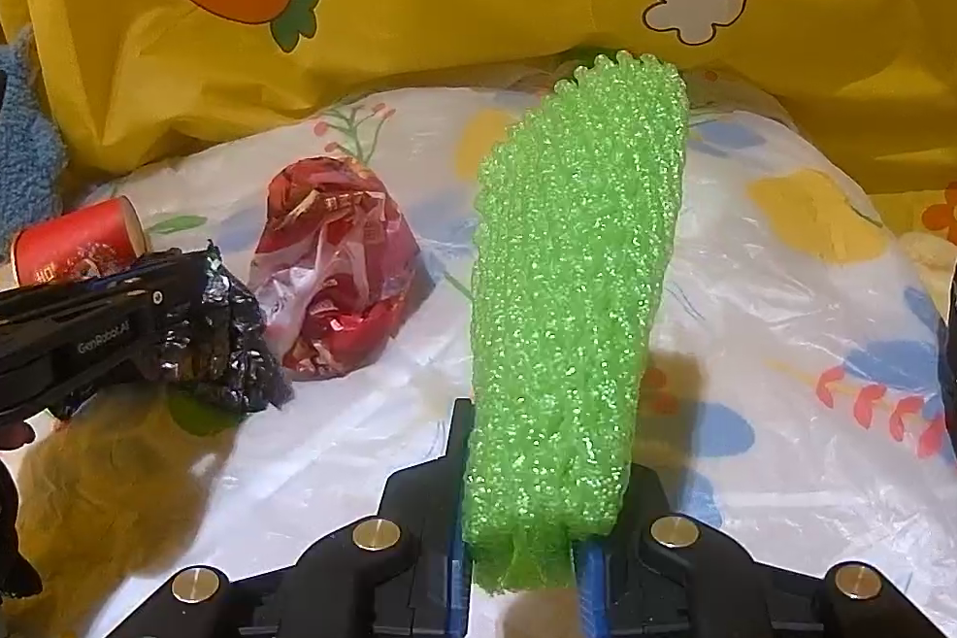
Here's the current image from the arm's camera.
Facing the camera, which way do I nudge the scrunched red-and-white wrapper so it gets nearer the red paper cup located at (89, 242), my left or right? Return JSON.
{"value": "right"}
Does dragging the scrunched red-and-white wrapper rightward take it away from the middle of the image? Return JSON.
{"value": "no"}
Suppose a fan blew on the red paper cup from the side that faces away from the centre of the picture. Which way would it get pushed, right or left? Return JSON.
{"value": "right"}
